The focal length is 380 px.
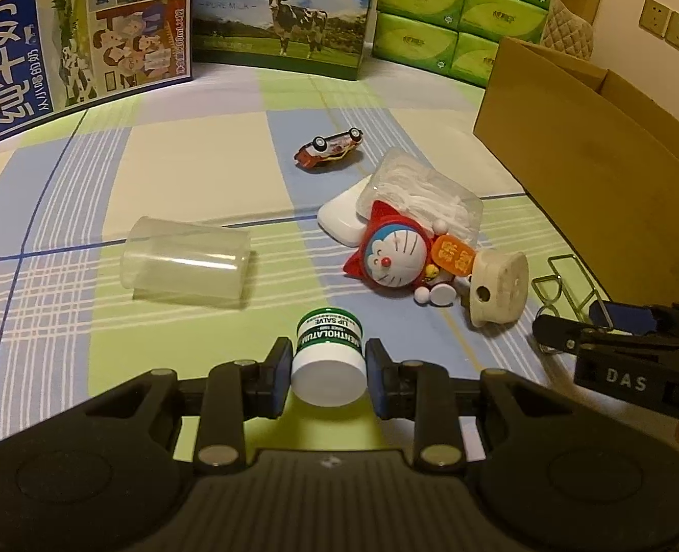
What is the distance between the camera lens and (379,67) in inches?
20.48

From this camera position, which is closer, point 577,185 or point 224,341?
point 224,341

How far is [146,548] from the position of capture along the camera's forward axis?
3.8 cm

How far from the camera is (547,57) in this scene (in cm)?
33.7

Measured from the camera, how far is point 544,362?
21.7 cm

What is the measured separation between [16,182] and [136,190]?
0.143 meters

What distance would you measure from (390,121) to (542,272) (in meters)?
0.234

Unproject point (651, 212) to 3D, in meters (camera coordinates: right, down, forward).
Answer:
(0.230, -0.042, 0.207)

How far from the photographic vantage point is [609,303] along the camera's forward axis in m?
0.210

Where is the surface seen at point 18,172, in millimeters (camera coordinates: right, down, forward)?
(-315, -96, 264)

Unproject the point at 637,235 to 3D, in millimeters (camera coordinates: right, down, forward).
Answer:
(228, -27, 224)

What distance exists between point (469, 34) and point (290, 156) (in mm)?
387

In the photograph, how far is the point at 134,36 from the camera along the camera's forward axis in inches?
12.69

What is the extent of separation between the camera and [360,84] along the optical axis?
1.508 ft

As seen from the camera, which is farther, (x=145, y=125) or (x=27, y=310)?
(x=145, y=125)

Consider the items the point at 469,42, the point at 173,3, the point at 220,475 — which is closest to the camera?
the point at 220,475

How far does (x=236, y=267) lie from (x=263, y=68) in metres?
0.378

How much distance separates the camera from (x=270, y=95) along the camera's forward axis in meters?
0.403

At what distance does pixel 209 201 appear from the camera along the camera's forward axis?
0.273 metres

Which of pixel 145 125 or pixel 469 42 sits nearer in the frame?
pixel 145 125

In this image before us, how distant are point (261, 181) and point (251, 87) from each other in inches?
7.74

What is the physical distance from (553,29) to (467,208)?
722 millimetres

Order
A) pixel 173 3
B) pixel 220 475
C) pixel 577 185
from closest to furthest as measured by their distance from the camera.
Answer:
pixel 220 475
pixel 577 185
pixel 173 3
